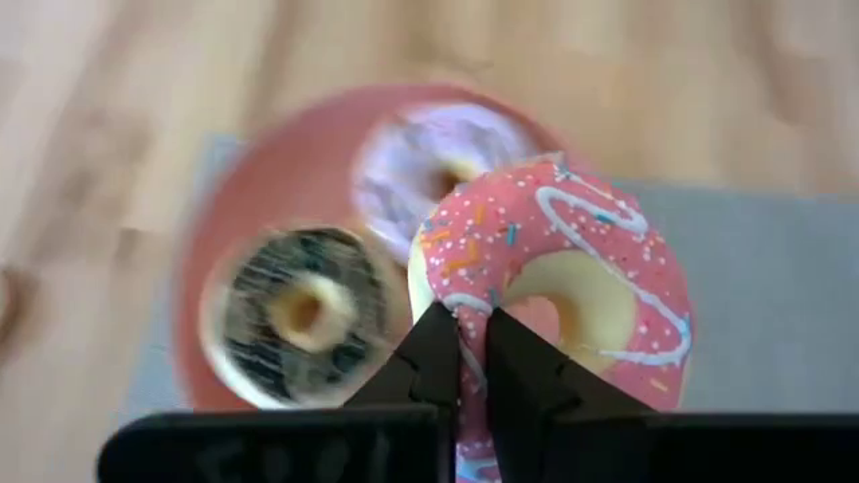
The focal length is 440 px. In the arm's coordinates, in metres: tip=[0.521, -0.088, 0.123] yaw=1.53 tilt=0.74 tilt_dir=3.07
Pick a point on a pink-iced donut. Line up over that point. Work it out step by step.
Pink-iced donut: pixel (564, 269)
Where the gripper would land: (473, 320)
Offset right in the picture ~ 0.023 m
Offset up in the picture ~ 0.012 m
Picture right, in the arm's axes = (cos(yaw), sin(yaw)) = (cos(1.53), sin(1.53)) = (0.041, 0.999)
Picture up, in the arm's axes = (-sin(yaw), cos(yaw)) = (-0.999, 0.041)
Move = offset right * picture right + offset up * picture up = 0.023 * (0.041, 0.999) + 0.012 * (-0.999, 0.041) = (-0.011, 0.023) m
New position = tip + move = (0.521, -0.088) + (-0.011, 0.023) = (0.510, -0.065) m
Length of the move = sqrt((-0.011)**2 + 0.023**2) = 0.025 m
Lined up to begin with (within 0.02 m)? 0.025 >= 0.02, so no
